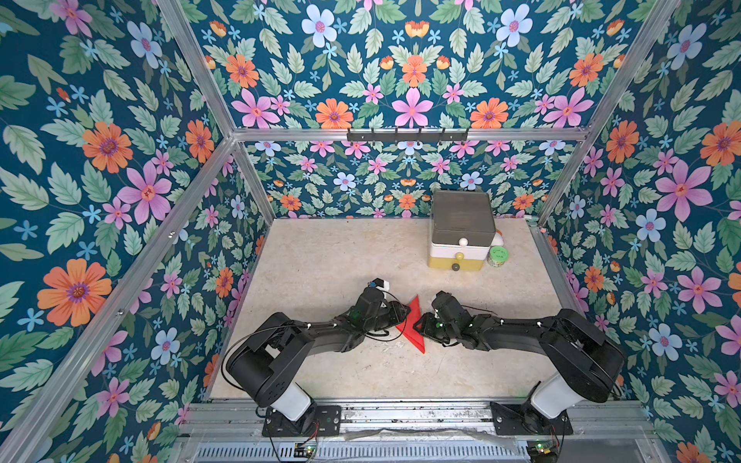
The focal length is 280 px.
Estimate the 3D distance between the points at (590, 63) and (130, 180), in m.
1.20
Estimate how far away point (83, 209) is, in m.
0.52
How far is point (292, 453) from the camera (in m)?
0.72
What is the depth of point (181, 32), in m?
0.72
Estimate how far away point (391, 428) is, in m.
0.74
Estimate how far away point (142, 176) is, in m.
0.64
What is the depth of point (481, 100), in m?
0.88
